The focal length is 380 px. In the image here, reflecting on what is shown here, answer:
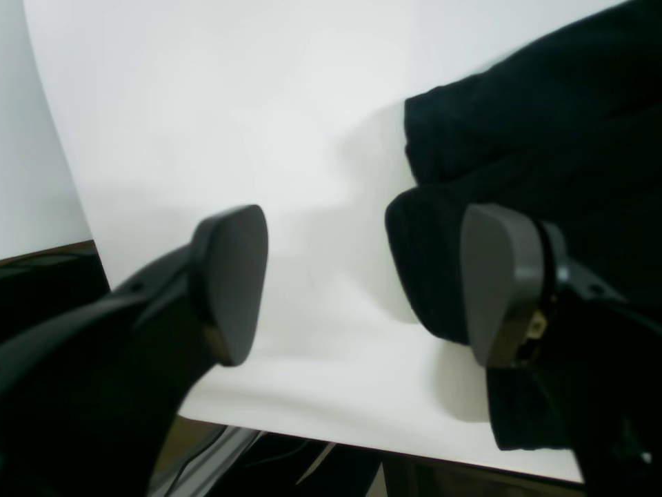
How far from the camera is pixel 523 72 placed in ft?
0.416

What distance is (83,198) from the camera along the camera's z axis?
11.86 inches

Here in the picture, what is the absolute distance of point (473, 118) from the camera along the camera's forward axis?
0.135m

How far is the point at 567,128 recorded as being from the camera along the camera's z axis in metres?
0.124

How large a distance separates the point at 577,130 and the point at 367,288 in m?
0.117

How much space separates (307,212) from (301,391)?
0.118m

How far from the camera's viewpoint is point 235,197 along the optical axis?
22.8 cm

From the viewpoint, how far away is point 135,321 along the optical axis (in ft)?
0.235

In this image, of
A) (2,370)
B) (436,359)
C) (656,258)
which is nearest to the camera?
(2,370)

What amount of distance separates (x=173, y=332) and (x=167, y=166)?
0.198 metres

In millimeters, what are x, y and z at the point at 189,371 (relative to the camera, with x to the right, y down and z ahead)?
(-31, 27, 86)

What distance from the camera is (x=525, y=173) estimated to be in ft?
0.442

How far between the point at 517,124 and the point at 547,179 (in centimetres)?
2.3

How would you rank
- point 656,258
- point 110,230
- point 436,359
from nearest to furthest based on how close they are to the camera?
point 656,258 < point 436,359 < point 110,230

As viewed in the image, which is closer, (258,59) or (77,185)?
(258,59)

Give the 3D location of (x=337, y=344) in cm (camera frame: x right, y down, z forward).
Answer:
(0.4, 5.5, 21.6)

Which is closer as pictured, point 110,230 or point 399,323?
point 399,323

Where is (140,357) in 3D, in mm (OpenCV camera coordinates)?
(-35, 20, 73)

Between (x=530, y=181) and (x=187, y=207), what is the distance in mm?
204

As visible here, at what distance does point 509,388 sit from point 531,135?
0.101 m

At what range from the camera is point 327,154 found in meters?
0.188

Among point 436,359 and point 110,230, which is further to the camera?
point 110,230

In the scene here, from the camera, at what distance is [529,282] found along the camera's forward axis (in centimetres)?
7.0
